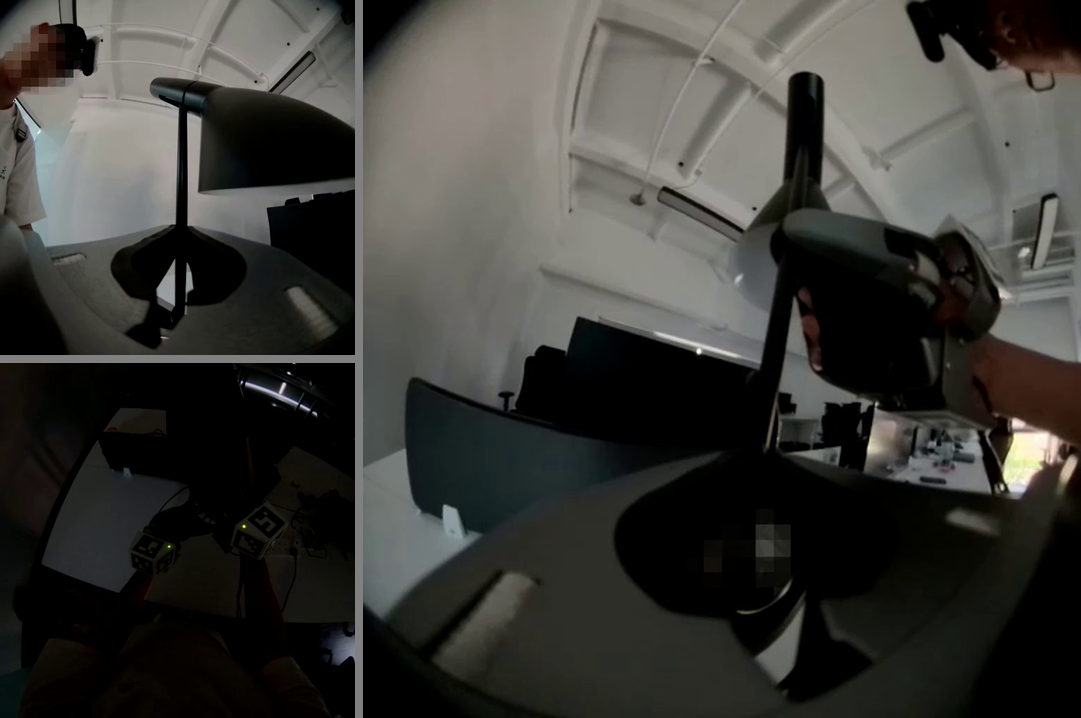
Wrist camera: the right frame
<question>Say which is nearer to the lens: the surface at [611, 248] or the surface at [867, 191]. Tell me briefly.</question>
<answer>The surface at [867, 191] is closer.</answer>
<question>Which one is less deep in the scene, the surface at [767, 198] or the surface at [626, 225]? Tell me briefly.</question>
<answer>The surface at [767, 198] is in front.</answer>
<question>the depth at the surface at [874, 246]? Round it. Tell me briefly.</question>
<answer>Depth: 0.1 m.</answer>
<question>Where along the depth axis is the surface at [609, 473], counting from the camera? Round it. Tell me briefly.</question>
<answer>About 0.3 m.</answer>
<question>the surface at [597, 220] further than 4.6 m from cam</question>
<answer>No</answer>
